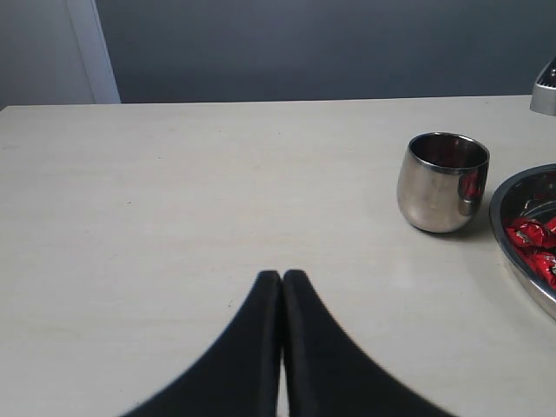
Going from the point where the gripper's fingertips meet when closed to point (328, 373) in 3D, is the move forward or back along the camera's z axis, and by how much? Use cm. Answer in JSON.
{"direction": "back", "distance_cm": 5.1}

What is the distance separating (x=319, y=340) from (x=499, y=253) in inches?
14.88

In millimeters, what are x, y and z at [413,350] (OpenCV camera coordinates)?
(101, 119, 317)

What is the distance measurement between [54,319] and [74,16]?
66.4 centimetres

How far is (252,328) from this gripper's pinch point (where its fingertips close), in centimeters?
3.6

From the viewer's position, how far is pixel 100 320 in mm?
343

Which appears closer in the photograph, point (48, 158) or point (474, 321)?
point (474, 321)

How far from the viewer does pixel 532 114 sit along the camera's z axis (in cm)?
65.4

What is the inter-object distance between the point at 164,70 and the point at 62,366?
2.281 feet

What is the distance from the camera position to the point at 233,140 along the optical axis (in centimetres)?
59.8

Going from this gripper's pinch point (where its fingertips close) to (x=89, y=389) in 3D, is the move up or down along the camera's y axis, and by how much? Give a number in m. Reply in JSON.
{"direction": "down", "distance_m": 0.104}

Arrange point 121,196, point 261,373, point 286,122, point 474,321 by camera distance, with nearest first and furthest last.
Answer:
point 261,373 → point 474,321 → point 121,196 → point 286,122

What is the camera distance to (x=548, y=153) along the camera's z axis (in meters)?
0.56

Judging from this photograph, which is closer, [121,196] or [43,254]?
[43,254]

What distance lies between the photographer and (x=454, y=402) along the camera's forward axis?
28.4 cm

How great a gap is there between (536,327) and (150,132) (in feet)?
1.69

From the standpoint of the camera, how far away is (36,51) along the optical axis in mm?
831

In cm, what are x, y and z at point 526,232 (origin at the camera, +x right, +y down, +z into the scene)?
(23.2, 4.0, 40.0)

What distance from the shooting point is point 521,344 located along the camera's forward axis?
0.32 metres

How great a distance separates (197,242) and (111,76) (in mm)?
605

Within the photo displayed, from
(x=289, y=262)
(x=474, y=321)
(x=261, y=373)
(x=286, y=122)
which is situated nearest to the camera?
(x=261, y=373)

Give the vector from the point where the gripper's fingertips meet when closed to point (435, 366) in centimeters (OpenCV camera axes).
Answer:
(11.1, 9.4, 18.7)

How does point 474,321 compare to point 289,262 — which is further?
point 289,262

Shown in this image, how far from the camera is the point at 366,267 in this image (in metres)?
0.39

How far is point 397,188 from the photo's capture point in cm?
45.9

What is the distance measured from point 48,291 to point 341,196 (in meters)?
0.30

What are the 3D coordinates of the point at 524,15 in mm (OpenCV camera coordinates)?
(486, -342, 847)
